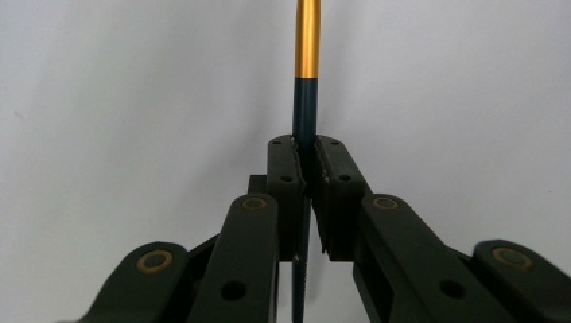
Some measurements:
**Can you tell if pixel x=375, y=108 is closer to the camera than the slim dark pen at x=305, y=115?**
no

**Quick one: depth of pixel x=306, y=54?**
85 millimeters

**What distance separates pixel x=190, y=226 from the camera?**
137 millimeters

**What's the depth to pixel x=32, y=284?**
140 millimeters

**Estimate the distance that separates pixel x=306, y=54 and pixel x=375, y=108.**
54 millimeters

**Who is nearer to the camera, pixel x=191, y=59 or pixel x=247, y=217?**
pixel x=247, y=217

**How far are pixel x=32, y=284 and the slim dark pen at x=305, y=115 from each other?**
156 millimeters

